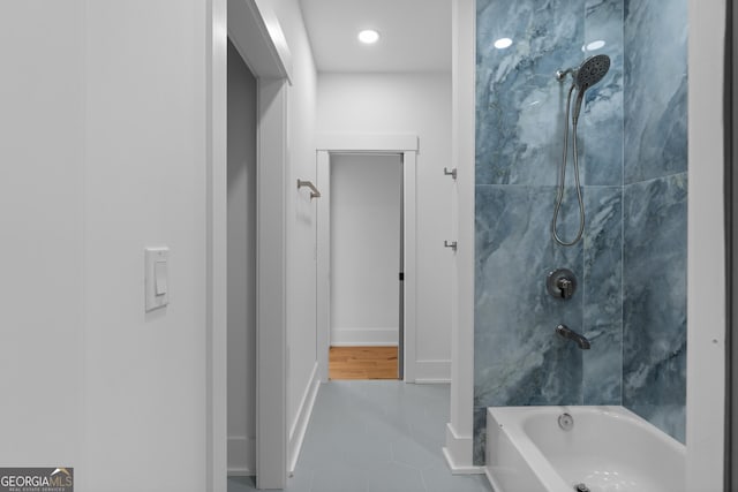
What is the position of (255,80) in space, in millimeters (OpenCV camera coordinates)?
(-564, -825, 1999)

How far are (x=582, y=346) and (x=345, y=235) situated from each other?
3.11m

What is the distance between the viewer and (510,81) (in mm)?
2021

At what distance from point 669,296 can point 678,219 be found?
0.33m

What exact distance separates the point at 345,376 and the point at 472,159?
2341 millimetres

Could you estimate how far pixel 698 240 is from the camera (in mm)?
461

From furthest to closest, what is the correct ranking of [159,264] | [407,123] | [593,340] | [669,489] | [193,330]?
[407,123] → [593,340] → [669,489] → [193,330] → [159,264]

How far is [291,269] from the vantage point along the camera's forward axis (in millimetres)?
2104

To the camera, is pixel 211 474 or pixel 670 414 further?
pixel 670 414

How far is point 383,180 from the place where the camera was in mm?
4594

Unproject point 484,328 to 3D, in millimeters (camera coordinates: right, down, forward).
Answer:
(589, 422, 2043)

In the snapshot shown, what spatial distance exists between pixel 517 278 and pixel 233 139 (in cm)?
158

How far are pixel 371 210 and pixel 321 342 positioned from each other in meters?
1.79

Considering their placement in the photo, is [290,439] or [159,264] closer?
[159,264]

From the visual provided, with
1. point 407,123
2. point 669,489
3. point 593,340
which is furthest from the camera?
point 407,123

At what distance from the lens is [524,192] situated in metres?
2.03

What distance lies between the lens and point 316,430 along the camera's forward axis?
8.20 ft

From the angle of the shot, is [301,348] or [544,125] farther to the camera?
[301,348]

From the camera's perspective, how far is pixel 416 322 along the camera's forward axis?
343 centimetres

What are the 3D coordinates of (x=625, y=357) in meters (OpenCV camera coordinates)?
(1.27, 0.55, 1.99)

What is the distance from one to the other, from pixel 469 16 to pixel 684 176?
1.22 meters

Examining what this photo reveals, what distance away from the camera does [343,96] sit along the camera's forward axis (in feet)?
11.3

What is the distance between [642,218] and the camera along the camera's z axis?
1.86 m
